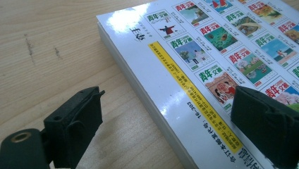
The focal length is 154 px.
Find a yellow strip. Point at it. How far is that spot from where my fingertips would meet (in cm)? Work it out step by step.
Where the fingertips would meet: at (162, 94), depth ≈ 11.4 cm
Yellow strip: at (190, 95), depth ≈ 10.4 cm
Forward = object depth − fingertip depth = 10.4 − 11.4 = -1.0 cm
Right of the fingertips ≈ 1.8 cm
Down from the fingertips ≈ 0.0 cm
Straight-line distance = √(forward² + right² + down²) = √((-1.0)² + 1.8² + 0.0²) = 2.1 cm
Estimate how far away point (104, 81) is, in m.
0.13
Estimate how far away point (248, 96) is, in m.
0.07
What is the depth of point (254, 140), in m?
0.07
